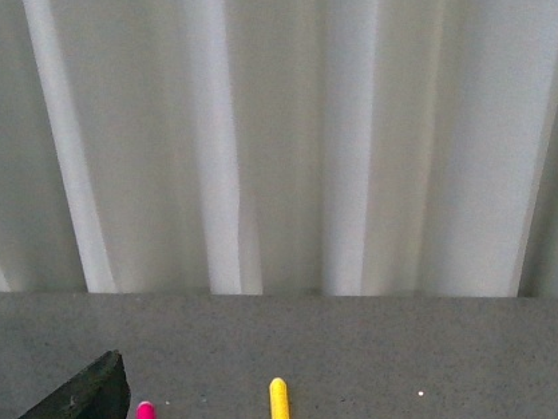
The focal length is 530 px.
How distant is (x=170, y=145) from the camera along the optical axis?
62.7cm

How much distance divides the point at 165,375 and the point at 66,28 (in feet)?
1.14

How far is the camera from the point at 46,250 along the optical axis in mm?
700

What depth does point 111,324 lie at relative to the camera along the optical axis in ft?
1.99

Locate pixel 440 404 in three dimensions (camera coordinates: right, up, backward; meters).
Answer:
(0.149, -0.180, -0.475)

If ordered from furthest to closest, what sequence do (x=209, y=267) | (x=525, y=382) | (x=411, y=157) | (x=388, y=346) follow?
(x=209, y=267) > (x=411, y=157) > (x=388, y=346) > (x=525, y=382)

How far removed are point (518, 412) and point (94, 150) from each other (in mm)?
493

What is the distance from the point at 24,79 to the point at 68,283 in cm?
27.4

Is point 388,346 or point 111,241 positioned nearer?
point 388,346

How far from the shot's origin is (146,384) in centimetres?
51.4

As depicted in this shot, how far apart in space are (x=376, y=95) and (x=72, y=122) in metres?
0.31

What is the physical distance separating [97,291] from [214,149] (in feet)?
0.82

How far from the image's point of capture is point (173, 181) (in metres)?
0.65

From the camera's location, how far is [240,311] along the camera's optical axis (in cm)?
62.5

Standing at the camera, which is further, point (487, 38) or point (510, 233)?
point (510, 233)

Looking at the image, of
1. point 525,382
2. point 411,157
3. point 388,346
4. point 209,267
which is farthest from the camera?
point 209,267

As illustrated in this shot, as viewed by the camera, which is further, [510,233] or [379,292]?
[379,292]

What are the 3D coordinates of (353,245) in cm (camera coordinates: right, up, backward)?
(8.8, -4.3, -62.2)

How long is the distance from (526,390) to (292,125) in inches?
14.29

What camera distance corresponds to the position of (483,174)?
589mm

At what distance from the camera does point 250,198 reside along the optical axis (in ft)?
1.97

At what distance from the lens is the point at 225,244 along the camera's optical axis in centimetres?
63.3

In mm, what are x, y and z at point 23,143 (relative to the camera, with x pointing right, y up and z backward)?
(-296, 75, -631)
